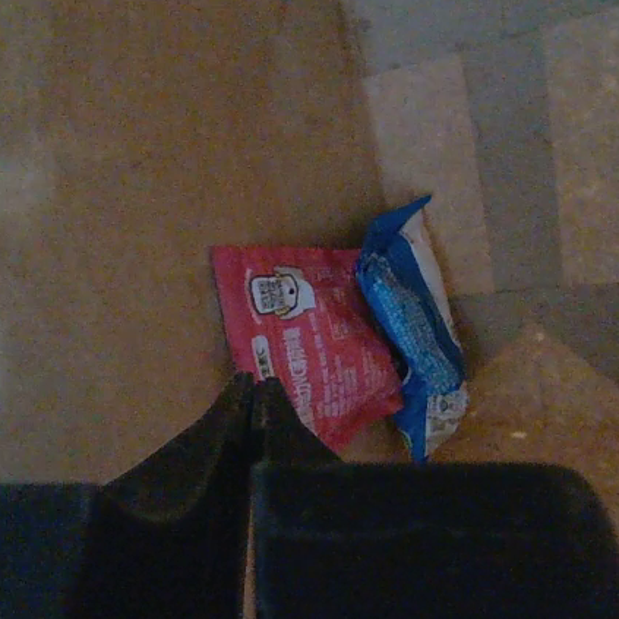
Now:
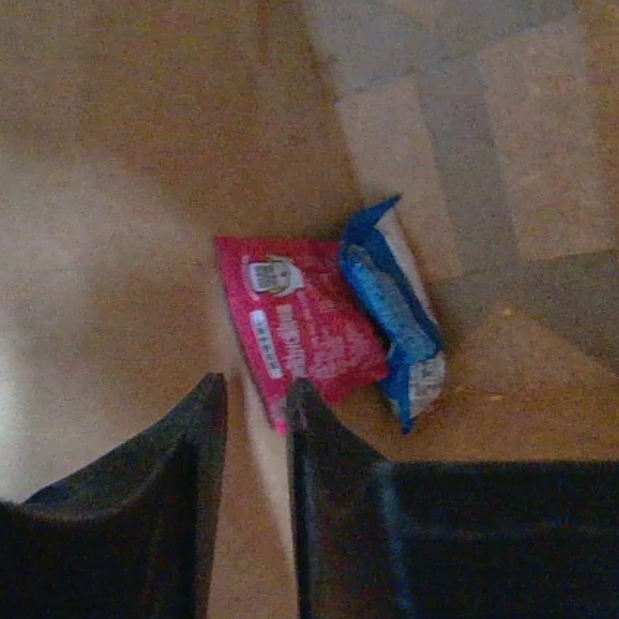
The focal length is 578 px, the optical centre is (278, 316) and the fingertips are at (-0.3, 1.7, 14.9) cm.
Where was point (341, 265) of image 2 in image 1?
[359, 279]
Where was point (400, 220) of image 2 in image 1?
[428, 225]
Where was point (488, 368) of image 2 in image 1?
[513, 399]
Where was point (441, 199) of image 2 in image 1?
[478, 204]
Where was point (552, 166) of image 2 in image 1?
[618, 177]
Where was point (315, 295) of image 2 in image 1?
[328, 317]
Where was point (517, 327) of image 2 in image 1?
[550, 355]
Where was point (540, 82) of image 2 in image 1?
out of view
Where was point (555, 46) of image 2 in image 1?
out of view
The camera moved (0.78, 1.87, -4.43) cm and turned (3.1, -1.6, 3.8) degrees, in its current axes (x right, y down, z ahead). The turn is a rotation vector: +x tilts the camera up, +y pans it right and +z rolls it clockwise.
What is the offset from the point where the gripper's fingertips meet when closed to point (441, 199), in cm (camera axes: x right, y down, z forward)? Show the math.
Match in image 1: (478, 204)
Lens distortion: small
Without the rotation = (478, 204) rotated by (-3.1, 1.6, -3.8) degrees = (487, 222)
Shift in x = 487 - 441 = 46 px
Pixels from centre = 487 - 278 = 209 px
Depth = (focal length * move right - pixels from centre * move ahead) / shift = (578 * 0.78 - 209 * (-4.43)) / 46 = (450.84 - (-925.87)) / 46 = 1376.71 / 46 = 29.9 cm
Right of the camera = (x - centre x) * depth / focal length = (441 - 278) * 29.9 / 578 = 8.4 cm
Down from the camera = (y - centre y) * depth / focal length = (199 - 316) * 29.9 / 578 = -6.1 cm
Offset = (right, down, depth) - fingertips = (8.4, -6.1, 29.9) - (-0.3, 1.7, 14.9) = (8.7, -7.8, 15.0) cm
Between the fingers? no
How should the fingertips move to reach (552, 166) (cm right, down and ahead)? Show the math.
Match in image 1: (618, 177)
Lens distortion: small
Without the rotation = (618, 177) rotated by (-3.1, 1.6, -3.8) degrees = (627, 185)
Shift in x = 627 - 552 = 75 px
Pixels from centre = 627 - 278 = 349 px
Depth = (focal length * move right - pixels from centre * move ahead) / shift = (578 * 0.78 - 349 * (-4.43)) / 75 = (450.84 - (-1546.07)) / 75 = 1996.91 / 75 = 26.6 cm
Right of the camera: about 12.8 cm
Down from the camera: about -7.0 cm
Offset = (right, down, depth) - fingertips = (12.8, -7.0, 26.6) - (-0.3, 1.7, 14.9) = (13.1, -8.7, 11.7) cm
Between the fingers? no
